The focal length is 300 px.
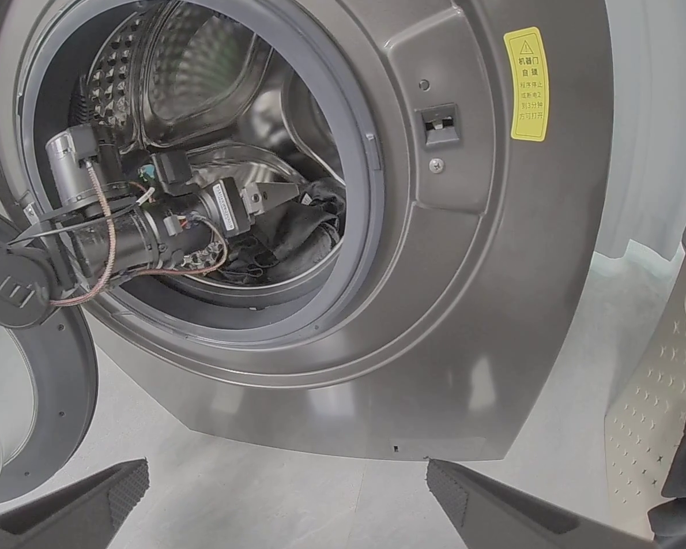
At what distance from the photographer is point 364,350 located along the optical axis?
0.275 meters

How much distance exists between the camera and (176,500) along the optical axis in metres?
0.389

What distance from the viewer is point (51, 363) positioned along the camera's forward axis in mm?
235

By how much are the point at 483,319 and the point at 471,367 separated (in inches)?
2.44

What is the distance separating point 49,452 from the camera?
23.3cm

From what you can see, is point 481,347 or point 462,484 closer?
point 462,484

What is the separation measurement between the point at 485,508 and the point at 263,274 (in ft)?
1.070

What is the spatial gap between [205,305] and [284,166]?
25.7cm

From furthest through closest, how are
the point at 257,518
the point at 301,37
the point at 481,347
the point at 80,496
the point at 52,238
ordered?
1. the point at 257,518
2. the point at 481,347
3. the point at 52,238
4. the point at 301,37
5. the point at 80,496

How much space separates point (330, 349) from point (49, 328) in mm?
318

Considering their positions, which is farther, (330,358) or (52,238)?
(330,358)

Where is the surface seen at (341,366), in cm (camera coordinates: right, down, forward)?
(0.0, 9.1, 29.3)

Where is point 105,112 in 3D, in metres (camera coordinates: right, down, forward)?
(-0.368, -0.282, 0.365)

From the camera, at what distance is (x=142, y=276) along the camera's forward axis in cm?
30.6

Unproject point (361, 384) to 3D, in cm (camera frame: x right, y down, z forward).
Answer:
(2.1, 11.2, 30.0)

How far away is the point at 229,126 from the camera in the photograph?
0.429 m

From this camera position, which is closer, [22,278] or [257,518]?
[22,278]

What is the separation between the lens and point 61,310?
242 mm

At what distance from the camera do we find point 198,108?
420 mm

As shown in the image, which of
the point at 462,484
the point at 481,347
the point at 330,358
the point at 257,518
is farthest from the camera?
the point at 257,518

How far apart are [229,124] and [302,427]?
471 mm

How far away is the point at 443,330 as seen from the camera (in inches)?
9.23

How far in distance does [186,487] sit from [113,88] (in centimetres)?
71.0
